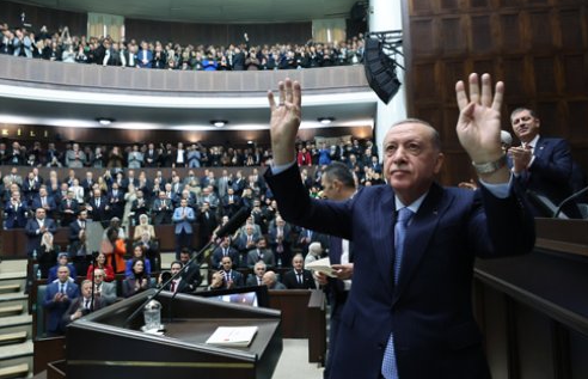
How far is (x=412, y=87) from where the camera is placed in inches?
290

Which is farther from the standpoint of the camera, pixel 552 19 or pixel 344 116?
pixel 344 116

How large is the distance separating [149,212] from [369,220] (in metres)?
9.92

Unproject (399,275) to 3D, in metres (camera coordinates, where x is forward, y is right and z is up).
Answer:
(1.40, 0.27, -0.22)

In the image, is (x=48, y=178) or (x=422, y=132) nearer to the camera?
(x=422, y=132)

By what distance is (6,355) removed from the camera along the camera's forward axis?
590 cm

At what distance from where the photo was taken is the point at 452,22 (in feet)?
23.8

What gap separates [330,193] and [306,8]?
15635 millimetres

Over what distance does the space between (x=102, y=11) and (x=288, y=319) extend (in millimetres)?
13725

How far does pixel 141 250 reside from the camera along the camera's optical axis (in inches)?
318

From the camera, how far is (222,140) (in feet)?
56.3

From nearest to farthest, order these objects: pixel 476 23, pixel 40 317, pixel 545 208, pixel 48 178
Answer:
pixel 545 208
pixel 40 317
pixel 476 23
pixel 48 178

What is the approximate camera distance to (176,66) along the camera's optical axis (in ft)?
49.9

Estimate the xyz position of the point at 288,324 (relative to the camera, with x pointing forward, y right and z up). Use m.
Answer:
(6.55, -0.07, -1.60)

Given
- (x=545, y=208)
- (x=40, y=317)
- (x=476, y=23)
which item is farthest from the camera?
(x=476, y=23)

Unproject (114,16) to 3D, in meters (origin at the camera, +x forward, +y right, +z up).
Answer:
(16.74, -5.90, 5.68)

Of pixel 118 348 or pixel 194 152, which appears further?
pixel 194 152

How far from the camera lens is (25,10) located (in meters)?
15.6

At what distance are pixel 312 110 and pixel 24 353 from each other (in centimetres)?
1116

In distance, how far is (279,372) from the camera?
200 inches

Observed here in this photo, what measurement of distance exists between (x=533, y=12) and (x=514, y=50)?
1.80ft

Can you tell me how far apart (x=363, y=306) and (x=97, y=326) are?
0.83 m

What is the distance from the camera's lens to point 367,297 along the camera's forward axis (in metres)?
1.47
